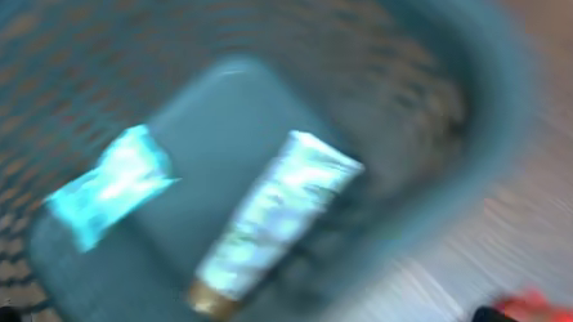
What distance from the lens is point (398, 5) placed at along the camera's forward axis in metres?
0.248

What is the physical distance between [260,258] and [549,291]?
0.295 metres

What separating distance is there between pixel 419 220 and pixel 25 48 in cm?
30.1

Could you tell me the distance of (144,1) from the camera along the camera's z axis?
350 millimetres

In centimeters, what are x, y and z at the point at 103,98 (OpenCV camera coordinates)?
(-18.0, -6.2, 39.7)

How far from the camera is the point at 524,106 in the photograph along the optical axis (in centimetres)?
20.3

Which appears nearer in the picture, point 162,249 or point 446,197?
point 446,197

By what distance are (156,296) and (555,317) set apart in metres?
0.380

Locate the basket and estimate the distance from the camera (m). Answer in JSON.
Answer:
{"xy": [443, 67], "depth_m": 0.249}

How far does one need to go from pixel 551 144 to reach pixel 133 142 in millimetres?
456

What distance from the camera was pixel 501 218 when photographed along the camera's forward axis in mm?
466

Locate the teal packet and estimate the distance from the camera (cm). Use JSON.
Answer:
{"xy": [111, 186], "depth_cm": 44.0}

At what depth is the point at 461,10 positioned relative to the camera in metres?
0.219

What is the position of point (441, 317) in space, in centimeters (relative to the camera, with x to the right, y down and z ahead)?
(15.9, 16.3, 44.3)

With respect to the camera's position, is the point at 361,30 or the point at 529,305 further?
the point at 529,305

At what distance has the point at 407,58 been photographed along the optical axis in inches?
10.77

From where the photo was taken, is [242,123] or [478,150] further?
[242,123]

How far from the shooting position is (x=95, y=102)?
394 millimetres

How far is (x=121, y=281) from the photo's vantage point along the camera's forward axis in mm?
436
